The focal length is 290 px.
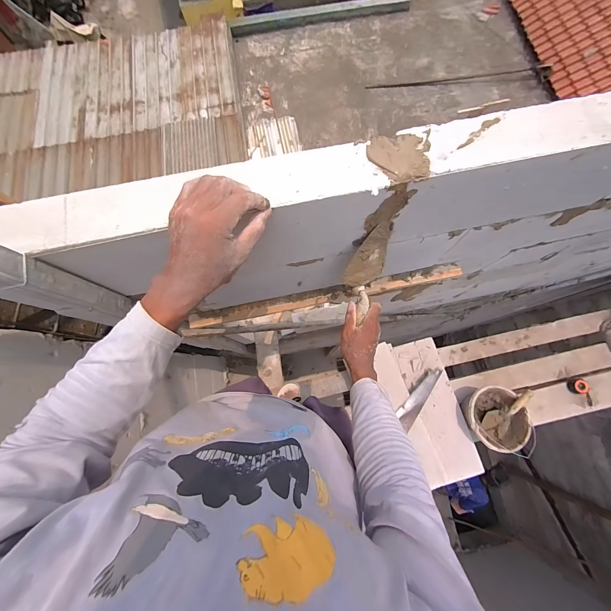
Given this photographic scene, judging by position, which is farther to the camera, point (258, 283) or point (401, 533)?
point (258, 283)

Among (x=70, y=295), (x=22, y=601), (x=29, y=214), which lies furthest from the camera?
(x=70, y=295)

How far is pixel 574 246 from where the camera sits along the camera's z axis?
0.871 m

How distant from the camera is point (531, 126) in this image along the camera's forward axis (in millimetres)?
381

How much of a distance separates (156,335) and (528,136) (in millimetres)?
517

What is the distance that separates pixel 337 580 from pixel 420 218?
0.501 m

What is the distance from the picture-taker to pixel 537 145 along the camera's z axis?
372mm

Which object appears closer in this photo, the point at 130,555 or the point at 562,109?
the point at 130,555

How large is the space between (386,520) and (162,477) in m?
0.258

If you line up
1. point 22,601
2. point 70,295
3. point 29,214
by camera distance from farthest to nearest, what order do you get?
point 70,295 → point 29,214 → point 22,601

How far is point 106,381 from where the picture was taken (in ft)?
1.013

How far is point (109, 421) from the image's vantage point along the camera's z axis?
31.6cm

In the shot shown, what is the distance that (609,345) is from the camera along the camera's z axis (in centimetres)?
141.2

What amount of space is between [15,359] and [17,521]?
1.240 feet

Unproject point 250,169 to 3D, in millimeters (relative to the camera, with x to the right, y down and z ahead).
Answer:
(-69, -173, 372)

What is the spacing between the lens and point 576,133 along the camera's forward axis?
0.377 metres

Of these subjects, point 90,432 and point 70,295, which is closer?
point 90,432

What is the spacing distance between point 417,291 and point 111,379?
99.1 centimetres

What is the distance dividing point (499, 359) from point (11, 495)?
1.666 metres

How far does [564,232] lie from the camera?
2.487ft

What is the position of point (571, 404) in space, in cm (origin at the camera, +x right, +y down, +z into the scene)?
(121.7, 45.5, 134.5)

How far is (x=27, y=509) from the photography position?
0.213 metres

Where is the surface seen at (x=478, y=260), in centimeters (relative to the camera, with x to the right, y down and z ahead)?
(53.2, -13.8, 90.5)
